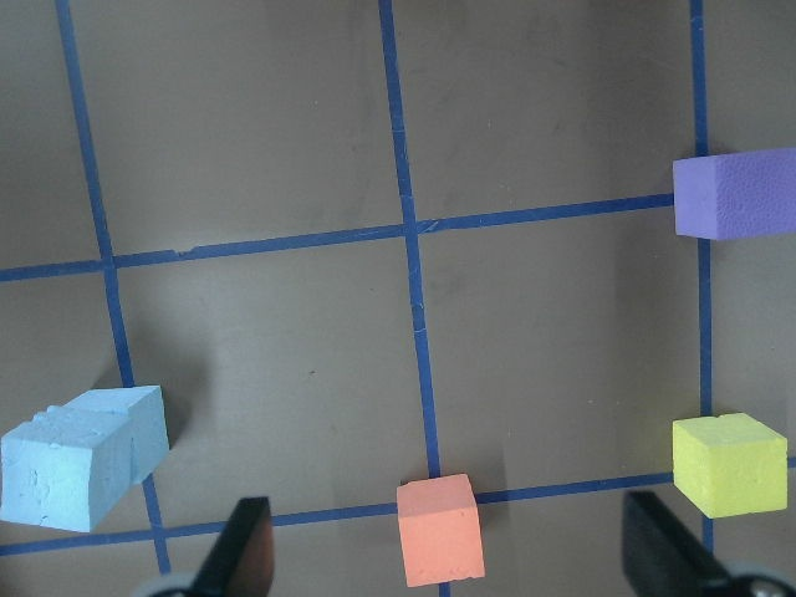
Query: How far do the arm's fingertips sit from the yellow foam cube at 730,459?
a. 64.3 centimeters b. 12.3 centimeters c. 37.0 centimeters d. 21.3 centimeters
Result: c
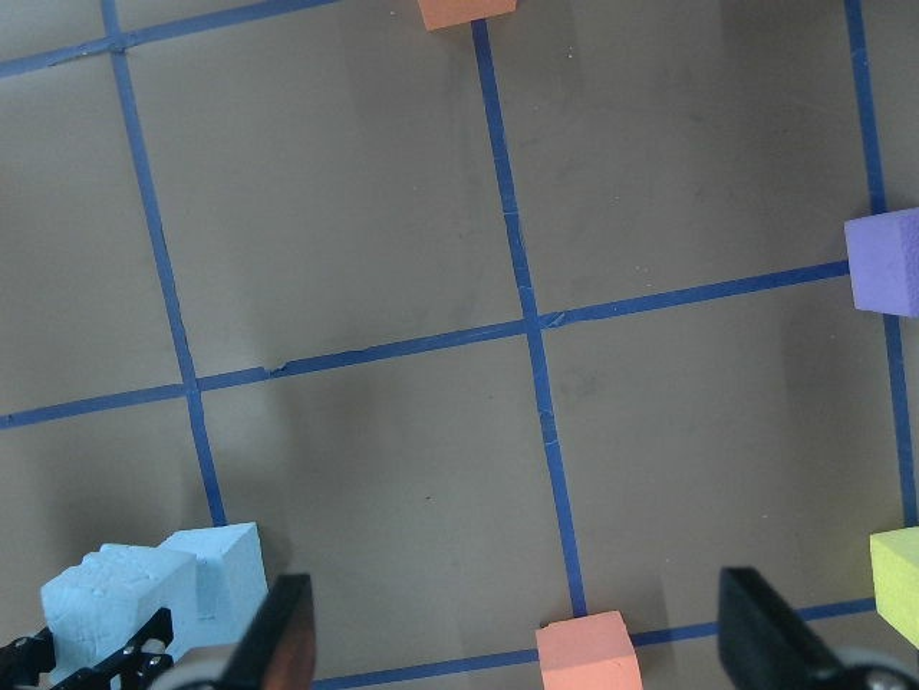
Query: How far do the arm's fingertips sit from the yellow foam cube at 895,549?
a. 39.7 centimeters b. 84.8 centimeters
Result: a
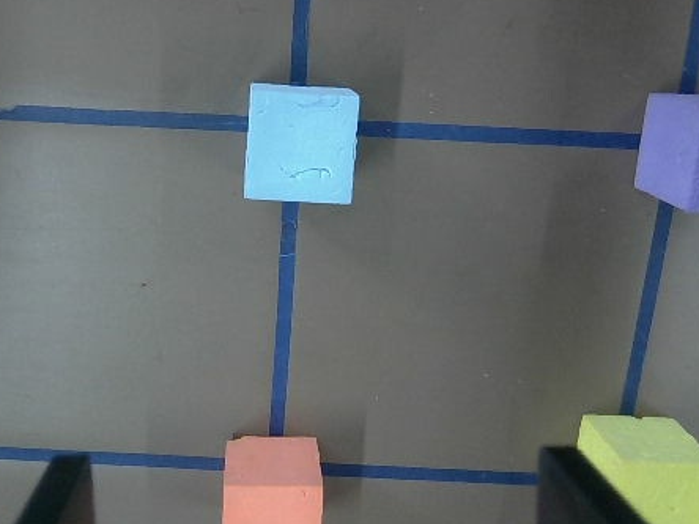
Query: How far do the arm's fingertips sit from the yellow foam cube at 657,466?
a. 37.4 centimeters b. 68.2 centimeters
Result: a
